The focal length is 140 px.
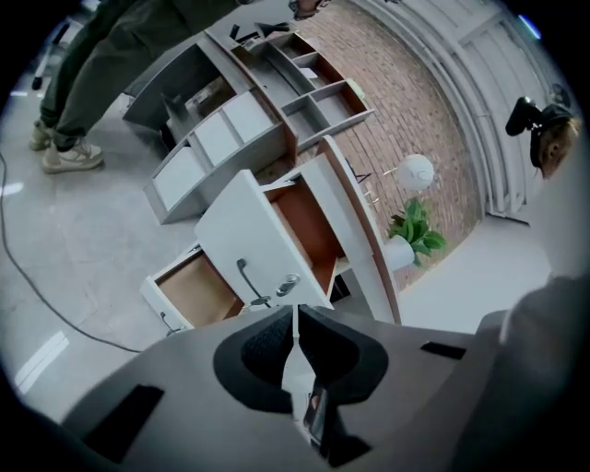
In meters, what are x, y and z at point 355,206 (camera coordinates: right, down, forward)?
(0.161, -0.082, 0.343)

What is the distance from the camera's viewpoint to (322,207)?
35.9cm

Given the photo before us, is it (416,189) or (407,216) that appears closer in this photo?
(416,189)

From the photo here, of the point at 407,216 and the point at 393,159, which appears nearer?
the point at 407,216

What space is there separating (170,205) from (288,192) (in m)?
0.537

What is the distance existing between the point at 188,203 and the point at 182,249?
0.772 feet

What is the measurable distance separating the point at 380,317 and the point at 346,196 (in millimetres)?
507

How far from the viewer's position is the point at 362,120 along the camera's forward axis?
71.5cm

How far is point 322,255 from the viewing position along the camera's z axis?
19.08 inches

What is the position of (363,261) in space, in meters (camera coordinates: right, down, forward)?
(0.221, 0.074, 0.413)

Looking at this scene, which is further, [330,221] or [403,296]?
[403,296]

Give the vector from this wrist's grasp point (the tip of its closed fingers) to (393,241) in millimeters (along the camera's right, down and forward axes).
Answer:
(311, -44, 283)

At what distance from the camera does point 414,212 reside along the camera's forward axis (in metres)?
0.413

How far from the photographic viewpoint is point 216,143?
430 mm

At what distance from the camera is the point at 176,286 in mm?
397

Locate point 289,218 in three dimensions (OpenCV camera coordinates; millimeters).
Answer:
(-17, -68, 469)

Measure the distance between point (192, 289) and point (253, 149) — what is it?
598 millimetres

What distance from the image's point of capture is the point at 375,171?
82.2 centimetres

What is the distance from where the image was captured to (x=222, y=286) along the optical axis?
0.583 meters

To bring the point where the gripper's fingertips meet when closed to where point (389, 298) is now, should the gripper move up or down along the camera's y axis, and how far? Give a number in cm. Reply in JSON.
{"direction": "down", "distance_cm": 16.6}

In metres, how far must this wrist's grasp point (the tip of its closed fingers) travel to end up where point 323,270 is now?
0.341

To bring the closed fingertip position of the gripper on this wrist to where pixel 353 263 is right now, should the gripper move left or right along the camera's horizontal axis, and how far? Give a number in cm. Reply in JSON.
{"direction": "right", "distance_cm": 17.2}

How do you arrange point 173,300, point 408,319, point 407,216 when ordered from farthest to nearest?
1. point 408,319
2. point 407,216
3. point 173,300

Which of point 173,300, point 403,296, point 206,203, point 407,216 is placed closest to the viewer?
point 173,300

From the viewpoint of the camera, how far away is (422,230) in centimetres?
34.3

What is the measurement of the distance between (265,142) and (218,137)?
18.0 cm

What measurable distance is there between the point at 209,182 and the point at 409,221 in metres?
0.753
